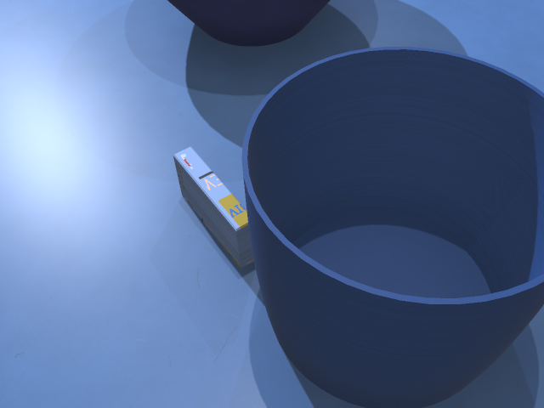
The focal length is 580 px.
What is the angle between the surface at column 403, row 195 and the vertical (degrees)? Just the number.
8
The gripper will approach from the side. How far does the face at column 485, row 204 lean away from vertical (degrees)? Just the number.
4
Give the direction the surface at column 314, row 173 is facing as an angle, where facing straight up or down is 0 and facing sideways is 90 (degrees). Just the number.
86
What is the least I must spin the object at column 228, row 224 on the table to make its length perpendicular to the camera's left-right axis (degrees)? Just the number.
33
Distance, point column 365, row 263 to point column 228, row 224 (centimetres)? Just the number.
8.5
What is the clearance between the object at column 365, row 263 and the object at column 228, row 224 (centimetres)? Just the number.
0.7
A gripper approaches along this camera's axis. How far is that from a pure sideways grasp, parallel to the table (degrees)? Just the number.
51
